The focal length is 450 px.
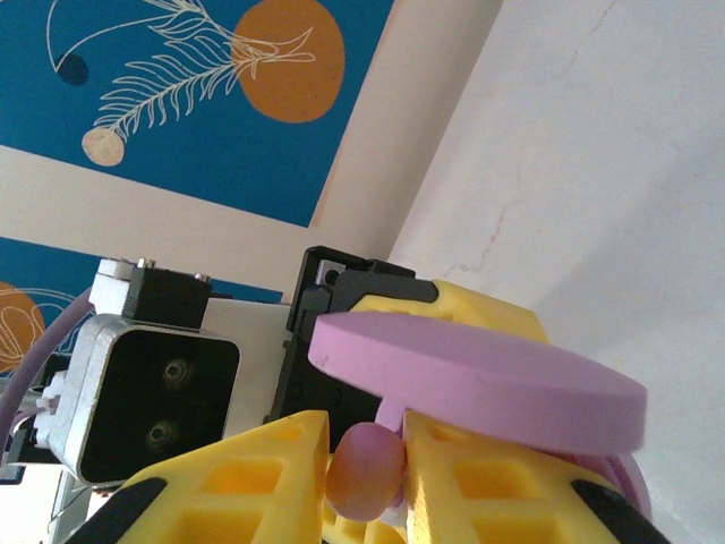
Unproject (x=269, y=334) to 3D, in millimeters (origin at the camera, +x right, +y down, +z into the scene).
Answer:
(-33, 23, 162)

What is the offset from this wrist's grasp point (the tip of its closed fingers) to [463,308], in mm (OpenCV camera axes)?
(24, -25, 14)

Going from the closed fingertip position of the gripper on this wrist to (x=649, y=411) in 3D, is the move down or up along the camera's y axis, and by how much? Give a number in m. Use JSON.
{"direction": "down", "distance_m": 0.076}

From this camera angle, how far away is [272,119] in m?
0.635

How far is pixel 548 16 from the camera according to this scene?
53.1cm

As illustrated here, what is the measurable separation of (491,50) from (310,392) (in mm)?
611

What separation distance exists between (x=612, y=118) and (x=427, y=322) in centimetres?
44.3

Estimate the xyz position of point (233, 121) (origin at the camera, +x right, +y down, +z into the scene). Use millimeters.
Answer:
(-177, -210, 620)

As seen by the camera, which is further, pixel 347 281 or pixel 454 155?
pixel 454 155

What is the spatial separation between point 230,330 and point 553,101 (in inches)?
18.89

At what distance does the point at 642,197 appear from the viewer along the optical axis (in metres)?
0.384

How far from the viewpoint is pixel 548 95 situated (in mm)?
504

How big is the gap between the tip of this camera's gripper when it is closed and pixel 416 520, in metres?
0.024

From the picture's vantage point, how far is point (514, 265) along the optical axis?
0.497 m

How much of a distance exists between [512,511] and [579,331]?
40.0 centimetres

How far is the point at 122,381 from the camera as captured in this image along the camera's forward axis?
0.114 metres

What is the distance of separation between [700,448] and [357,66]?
58.9 cm

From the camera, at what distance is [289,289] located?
30.31 inches

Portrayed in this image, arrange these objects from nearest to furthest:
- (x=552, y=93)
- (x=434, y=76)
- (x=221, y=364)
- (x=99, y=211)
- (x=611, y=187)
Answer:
(x=221, y=364) → (x=611, y=187) → (x=552, y=93) → (x=99, y=211) → (x=434, y=76)

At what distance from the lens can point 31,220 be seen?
1.936 feet

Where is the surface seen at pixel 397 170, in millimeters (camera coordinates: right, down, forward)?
(61, -168, 736)

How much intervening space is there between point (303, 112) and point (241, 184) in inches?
5.44

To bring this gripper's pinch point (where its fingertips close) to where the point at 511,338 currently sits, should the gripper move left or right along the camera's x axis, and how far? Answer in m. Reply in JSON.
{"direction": "right", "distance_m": 0.025}

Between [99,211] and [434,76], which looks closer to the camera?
[99,211]

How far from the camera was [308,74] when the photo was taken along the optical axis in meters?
0.625

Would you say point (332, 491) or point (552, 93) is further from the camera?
point (552, 93)

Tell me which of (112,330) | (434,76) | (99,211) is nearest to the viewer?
(112,330)
